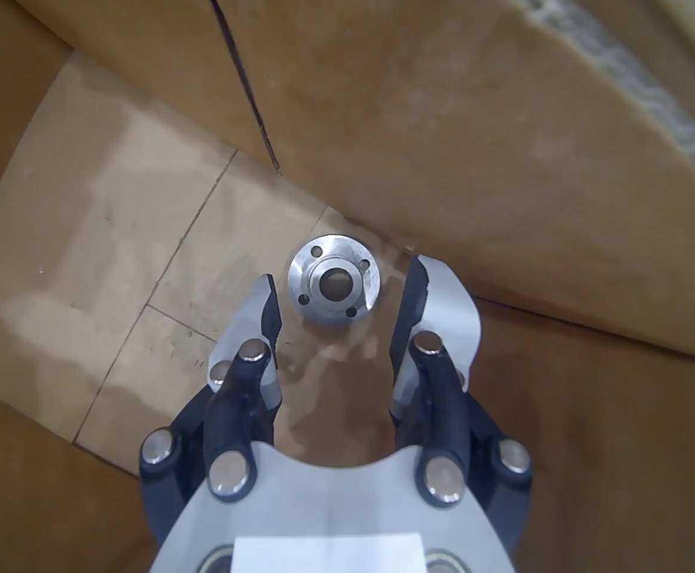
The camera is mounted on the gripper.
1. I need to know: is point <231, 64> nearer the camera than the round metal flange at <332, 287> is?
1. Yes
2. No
1
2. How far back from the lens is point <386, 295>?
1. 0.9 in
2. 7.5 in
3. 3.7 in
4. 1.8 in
2
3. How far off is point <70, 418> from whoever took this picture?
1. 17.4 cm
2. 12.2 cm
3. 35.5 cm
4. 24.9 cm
1
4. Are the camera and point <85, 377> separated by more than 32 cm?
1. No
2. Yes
1
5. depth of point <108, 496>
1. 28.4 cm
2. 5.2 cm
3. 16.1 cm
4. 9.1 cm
3
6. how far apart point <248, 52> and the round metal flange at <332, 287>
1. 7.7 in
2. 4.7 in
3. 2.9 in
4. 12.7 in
2
